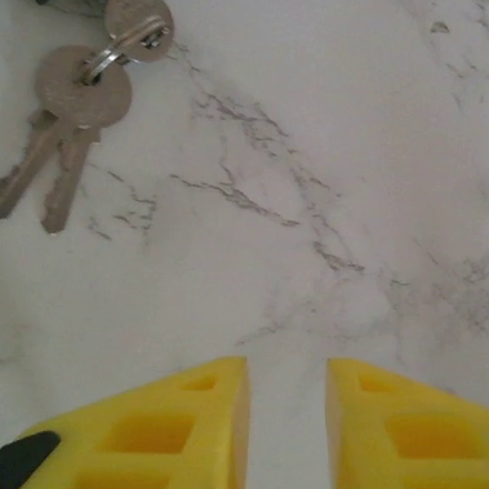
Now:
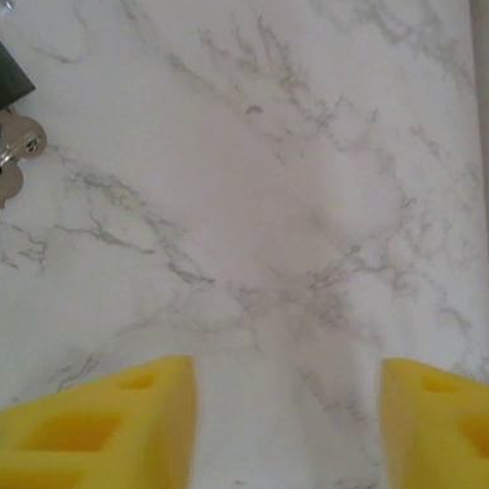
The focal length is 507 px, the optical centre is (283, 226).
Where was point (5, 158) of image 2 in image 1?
[110, 56]
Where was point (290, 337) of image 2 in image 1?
[436, 344]
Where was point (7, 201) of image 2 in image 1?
[103, 131]
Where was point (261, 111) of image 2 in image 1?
[447, 31]
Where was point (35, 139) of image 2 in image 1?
[159, 30]
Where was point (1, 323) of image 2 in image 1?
[81, 327]
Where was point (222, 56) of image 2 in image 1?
out of view
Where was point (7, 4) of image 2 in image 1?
out of view
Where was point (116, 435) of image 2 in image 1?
on the gripper
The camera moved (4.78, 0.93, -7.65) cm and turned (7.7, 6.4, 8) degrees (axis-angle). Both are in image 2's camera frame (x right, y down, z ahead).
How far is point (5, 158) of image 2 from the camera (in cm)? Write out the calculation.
In image 1: (110, 56)
Lens distortion: small
Corrected for the turn = (110, 56) rotated by (-7.7, -6.4, -8) degrees = (33, 152)
Disparity in x = 33 − 5 = 28 px
Pixels from centre = 33 − 283 = -250 px
Depth = (focal length × move right − pixels from centre × move ahead) ÷ disparity = (507 × 4.78 − (-250) × (-7.65)) ÷ 28 = (2423.46 − 1912.5) ÷ 28 = 510.96 ÷ 28 = 18.2 cm
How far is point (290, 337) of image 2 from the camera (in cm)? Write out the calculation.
In image 1: (436, 344)
Lens distortion: small
Corrected for the turn = (436, 344) rotated by (-7.7, -6.4, -8) degrees = (400, 395)
Disparity in x = 400 − 290 = 110 px
Pixels from centre = 400 − 283 = 117 px
Depth = (focal length × move right − pixels from centre × move ahead) ÷ disparity = (507 × 4.78 − 117 × (-7.65)) ÷ 110 = (2423.46 − (-895.05)) ÷ 110 = 3318.51 ÷ 110 = 30.2 cm
